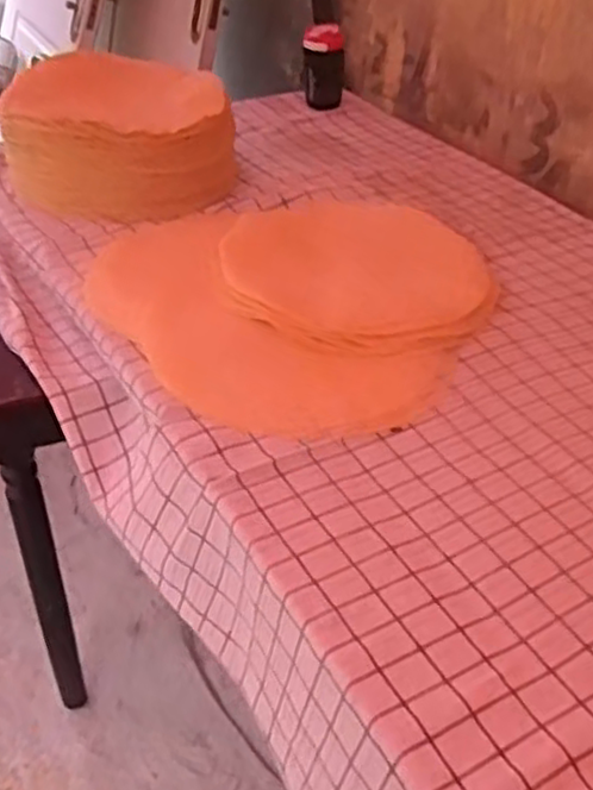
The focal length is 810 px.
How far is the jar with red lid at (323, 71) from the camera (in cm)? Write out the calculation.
Opposite edges: (323, 23), (323, 110)
Physical span ≈ 17.9 cm
Apparent span = 110 − 23 = 87 px
Distance from the camera = focal length × physical span / apparent span = 810 × 17.9 / 87 = 166.7 cm
